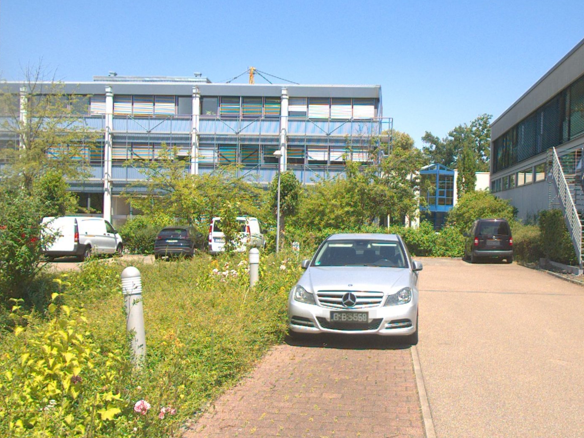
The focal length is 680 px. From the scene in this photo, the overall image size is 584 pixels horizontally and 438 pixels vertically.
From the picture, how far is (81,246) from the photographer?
30.1 meters

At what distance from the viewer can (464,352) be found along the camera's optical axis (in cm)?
851

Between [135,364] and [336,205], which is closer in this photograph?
[135,364]

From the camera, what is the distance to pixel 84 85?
47494mm

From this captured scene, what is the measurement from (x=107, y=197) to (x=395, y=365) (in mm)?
41893

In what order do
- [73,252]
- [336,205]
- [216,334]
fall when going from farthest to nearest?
[336,205] → [73,252] → [216,334]

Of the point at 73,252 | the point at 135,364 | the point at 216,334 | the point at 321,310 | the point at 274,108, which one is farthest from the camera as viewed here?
the point at 274,108

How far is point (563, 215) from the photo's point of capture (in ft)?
78.9

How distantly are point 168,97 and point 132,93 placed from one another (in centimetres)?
246

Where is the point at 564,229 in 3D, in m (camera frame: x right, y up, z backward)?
(9.60, -0.36, -23.53)

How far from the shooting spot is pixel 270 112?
171 feet

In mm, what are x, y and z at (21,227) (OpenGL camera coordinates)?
(-6252, -190, -16230)

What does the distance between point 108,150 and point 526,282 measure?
33.9 meters

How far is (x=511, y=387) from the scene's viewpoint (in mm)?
6759

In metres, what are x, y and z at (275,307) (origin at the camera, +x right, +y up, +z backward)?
(-0.24, -1.23, -10.00)

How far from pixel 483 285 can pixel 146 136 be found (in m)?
33.3

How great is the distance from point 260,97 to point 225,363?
133 ft

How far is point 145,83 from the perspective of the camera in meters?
55.0

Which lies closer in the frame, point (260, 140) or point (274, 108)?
point (260, 140)

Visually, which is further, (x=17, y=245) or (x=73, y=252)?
(x=73, y=252)

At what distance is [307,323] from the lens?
8870mm

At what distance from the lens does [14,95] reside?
160ft

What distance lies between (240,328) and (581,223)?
22075mm
